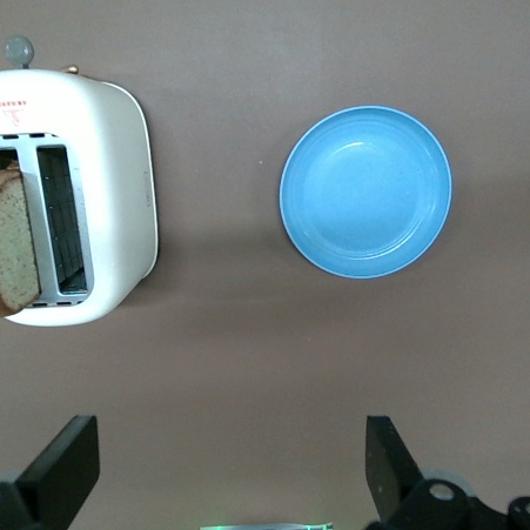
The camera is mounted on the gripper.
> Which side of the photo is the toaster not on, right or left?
Right
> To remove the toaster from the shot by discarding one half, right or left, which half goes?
Left
